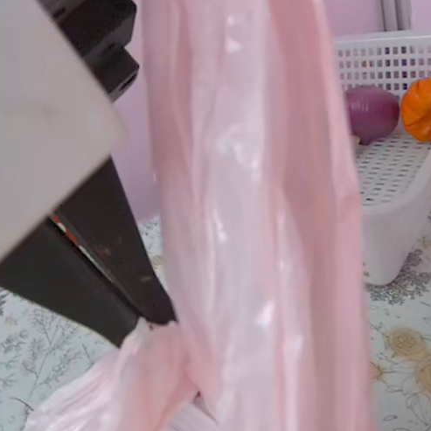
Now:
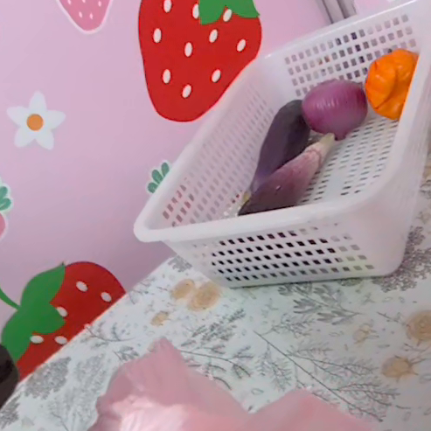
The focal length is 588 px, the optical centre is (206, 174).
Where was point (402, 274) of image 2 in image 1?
[393, 288]
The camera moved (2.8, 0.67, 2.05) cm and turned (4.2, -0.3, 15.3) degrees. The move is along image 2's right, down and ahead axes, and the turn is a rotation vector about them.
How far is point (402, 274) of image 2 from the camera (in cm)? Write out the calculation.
In image 1: (393, 288)
Lens distortion: small, but non-square pixels can throw off triangulation
Depth ≈ 48.8 cm
